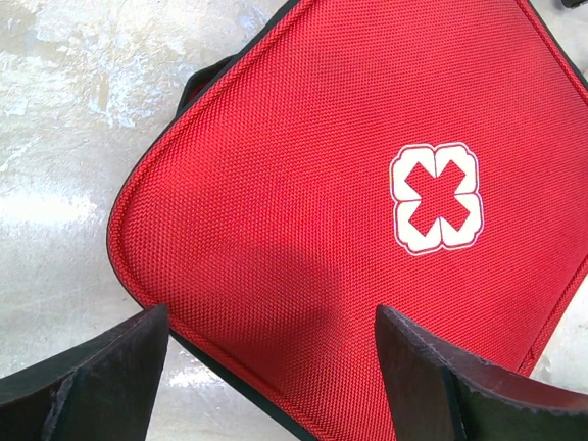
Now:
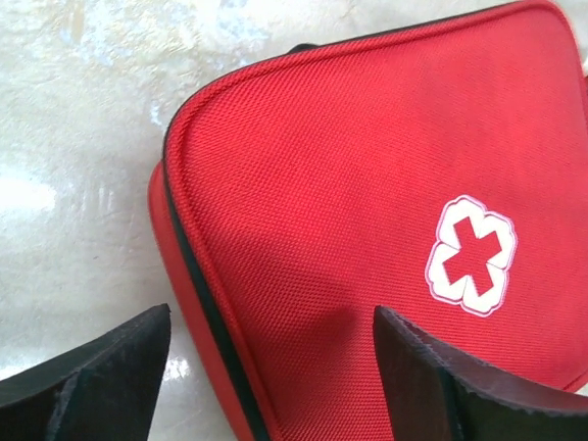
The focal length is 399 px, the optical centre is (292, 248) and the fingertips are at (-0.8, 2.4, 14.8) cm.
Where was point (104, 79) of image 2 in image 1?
[127, 139]
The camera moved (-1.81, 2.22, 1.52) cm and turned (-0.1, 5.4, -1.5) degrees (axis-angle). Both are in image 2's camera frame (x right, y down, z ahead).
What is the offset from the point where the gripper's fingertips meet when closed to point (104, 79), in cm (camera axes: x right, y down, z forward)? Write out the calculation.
Match in image 1: (127, 139)
Lens distortion: small
With the camera's turn undone = (127, 139) rotated by (0.1, -5.4, 1.5) degrees = (84, 128)
Parallax in y = 128 - 79 = 49 px
Pixels from centre = 128 - 248 = -120 px
Depth = (focal length · move down - pixels from centre · move ahead) / parallax = (399 · 2.22 - (-120) · 1.52) / 49 = (885.78 - (-182.4)) / 49 = 1068.18 / 49 = 21.8 cm
Right of the camera ≈ -10.4 cm
Down from the camera ≈ -9.4 cm
Offset = (right, down, depth) - fingertips = (-10.4, -9.4, 21.8) - (-0.8, 2.4, 14.8) = (-9.6, -11.8, 7.0) cm
Is that point where the fingertips would close? no
